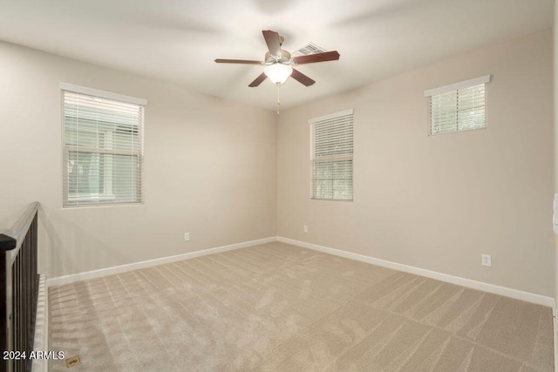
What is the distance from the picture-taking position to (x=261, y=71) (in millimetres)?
3363

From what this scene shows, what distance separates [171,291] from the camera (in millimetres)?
2826

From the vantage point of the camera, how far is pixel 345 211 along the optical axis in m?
4.15

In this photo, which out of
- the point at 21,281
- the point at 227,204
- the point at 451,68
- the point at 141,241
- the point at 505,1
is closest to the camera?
the point at 21,281

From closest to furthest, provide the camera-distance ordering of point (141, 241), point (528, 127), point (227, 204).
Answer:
point (528, 127) → point (141, 241) → point (227, 204)

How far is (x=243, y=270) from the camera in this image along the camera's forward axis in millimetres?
3504

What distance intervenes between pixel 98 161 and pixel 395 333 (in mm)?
3693

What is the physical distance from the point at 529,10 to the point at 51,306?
4978 mm

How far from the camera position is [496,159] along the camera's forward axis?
2.76 meters

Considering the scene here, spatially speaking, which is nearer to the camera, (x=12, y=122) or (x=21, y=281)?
(x=21, y=281)

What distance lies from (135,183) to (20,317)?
2.63 metres

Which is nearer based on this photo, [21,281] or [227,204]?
[21,281]

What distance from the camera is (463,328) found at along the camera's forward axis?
82.4 inches

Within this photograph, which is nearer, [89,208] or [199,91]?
[89,208]

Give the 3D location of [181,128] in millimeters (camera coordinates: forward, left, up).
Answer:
(3957, 1467, 868)

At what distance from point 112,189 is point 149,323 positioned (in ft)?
6.48

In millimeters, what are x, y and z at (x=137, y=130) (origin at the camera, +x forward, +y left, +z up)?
(3582, 1935, 762)

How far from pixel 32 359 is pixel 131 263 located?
213 cm

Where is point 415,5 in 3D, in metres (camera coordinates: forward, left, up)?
(2.15, -1.12, 1.48)

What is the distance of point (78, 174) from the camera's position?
10.3ft

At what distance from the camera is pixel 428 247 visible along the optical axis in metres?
3.26

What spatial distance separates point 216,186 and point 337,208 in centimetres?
204

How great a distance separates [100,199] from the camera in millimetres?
3305
